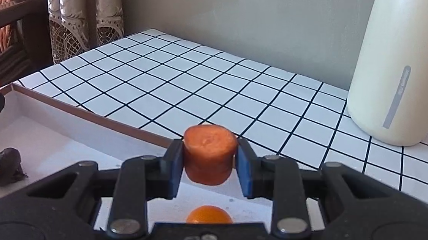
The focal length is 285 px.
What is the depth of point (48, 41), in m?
0.693
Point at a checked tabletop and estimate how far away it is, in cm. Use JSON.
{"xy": [217, 86], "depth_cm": 40.6}
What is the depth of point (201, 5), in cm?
54.9
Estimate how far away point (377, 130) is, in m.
0.297
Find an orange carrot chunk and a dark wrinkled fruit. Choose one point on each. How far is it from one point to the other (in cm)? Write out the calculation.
Orange carrot chunk: pixel (211, 155), depth ≈ 13.0 cm
Dark wrinkled fruit: pixel (4, 166), depth ≈ 19.8 cm
Offset across the image ≈ 19.1 cm
Depth offset = 19.8 - 13.0 = 6.8 cm
Total distance = sqrt(offset across the image^2 + depth offset^2) = sqrt(19.1^2 + 6.8^2) = 20.3 cm
